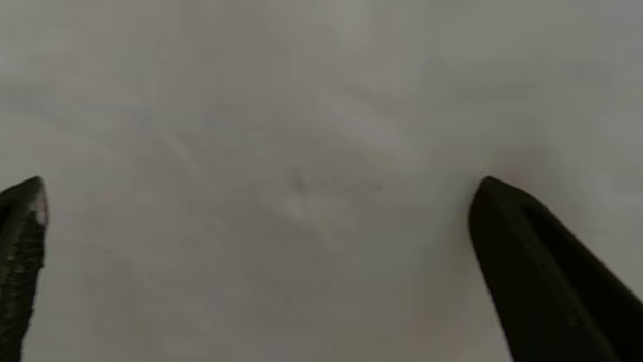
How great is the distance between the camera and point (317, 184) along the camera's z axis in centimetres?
13.7

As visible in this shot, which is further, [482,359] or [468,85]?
[482,359]

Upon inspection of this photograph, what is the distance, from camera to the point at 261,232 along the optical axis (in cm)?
14.2

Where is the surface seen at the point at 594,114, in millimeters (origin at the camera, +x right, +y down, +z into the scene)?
(47, -11, 129)

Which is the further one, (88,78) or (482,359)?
(482,359)

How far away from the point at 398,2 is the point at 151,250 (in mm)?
70

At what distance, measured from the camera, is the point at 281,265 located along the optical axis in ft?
0.48

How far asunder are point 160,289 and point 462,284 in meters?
0.07

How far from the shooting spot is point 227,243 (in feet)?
0.47

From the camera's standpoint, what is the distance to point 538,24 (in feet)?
0.41

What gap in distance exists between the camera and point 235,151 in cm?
13.4

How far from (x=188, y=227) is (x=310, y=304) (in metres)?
0.03

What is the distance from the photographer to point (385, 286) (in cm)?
14.8

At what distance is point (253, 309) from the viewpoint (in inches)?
5.94

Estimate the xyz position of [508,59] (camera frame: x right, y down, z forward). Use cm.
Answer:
(3.1, -2.1, 12.6)

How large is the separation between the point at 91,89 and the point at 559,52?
0.278ft

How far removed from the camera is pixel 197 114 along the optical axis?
131 millimetres

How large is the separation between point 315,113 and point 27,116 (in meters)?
0.06

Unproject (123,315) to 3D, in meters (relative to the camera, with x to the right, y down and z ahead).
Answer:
(-0.045, 0.031, 0.148)
